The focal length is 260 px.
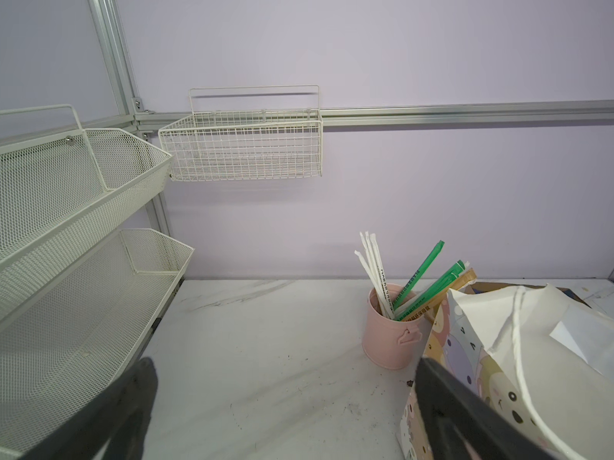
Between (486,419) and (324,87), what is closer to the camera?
(486,419)

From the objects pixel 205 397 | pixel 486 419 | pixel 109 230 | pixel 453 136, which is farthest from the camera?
pixel 453 136

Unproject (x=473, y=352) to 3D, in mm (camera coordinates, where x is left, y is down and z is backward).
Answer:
(-138, 96, -229)

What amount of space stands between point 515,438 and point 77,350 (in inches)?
20.01

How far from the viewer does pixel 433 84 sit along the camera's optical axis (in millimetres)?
527

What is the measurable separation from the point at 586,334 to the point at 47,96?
0.70 meters

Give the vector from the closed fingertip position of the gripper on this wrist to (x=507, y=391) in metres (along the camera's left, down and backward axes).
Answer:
(-0.146, 0.055, -0.098)

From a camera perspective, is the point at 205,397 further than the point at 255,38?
No

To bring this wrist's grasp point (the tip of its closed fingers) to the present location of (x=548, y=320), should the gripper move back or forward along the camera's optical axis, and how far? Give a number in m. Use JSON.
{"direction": "forward", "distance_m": 0.192}

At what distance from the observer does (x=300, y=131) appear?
55.1 cm

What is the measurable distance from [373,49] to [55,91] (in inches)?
21.24

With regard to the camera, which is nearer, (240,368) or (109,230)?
(109,230)

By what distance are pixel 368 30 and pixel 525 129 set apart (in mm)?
384

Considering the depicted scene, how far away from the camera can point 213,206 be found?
0.64 metres

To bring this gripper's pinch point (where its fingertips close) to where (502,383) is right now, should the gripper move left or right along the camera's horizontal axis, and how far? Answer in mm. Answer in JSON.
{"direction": "right", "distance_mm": 146}

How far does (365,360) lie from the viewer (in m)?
0.51

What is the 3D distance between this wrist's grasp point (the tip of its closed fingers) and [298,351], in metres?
0.46

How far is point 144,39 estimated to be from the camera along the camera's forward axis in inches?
18.80

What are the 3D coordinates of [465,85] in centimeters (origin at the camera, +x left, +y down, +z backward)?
(-30.9, -26.7, -53.0)

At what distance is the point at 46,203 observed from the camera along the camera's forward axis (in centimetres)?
32.3

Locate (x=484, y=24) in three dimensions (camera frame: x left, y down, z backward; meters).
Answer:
(-0.317, -0.346, -0.487)

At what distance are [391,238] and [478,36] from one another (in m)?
0.41

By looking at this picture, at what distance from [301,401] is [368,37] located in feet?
2.04

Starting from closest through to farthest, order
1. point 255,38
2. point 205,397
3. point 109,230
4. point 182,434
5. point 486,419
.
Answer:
1. point 486,419
2. point 109,230
3. point 182,434
4. point 205,397
5. point 255,38

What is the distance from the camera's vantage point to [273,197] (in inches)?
24.87

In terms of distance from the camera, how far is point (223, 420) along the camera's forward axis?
412mm

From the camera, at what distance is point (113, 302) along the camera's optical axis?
446mm
